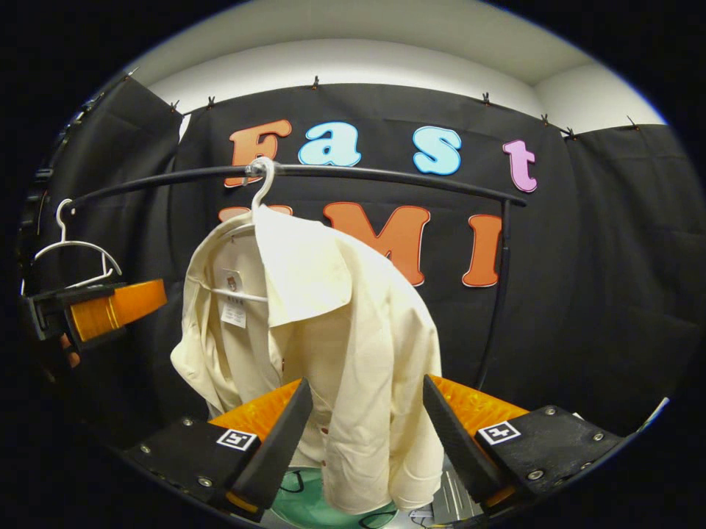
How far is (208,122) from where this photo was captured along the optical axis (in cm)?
80.8

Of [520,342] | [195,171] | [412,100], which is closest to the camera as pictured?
[195,171]

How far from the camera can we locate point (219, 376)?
13.43 inches

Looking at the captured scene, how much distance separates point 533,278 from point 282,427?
45.19 inches

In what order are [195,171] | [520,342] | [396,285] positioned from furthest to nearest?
[520,342]
[195,171]
[396,285]

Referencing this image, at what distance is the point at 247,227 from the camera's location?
0.277 metres

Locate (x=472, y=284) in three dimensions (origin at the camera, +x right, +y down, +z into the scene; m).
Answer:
(0.482, 0.091, 0.860)

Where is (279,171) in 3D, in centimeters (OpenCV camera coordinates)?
(-9.5, -13.5, 26.8)

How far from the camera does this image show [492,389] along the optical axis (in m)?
0.939

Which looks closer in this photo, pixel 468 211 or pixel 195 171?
pixel 195 171

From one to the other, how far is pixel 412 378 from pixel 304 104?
1140mm

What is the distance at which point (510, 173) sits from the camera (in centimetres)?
78.5

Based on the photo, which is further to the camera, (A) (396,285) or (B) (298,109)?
(B) (298,109)

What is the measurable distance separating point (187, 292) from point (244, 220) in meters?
0.183

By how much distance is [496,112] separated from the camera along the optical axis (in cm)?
73.8

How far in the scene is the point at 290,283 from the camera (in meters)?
0.214

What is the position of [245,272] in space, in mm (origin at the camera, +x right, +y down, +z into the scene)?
(-153, 12, 311)

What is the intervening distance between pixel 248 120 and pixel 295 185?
50.0 cm

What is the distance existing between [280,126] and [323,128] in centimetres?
19.9

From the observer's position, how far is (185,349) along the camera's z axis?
316 millimetres

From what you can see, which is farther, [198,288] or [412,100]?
[412,100]

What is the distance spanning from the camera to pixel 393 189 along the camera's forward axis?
0.809 metres
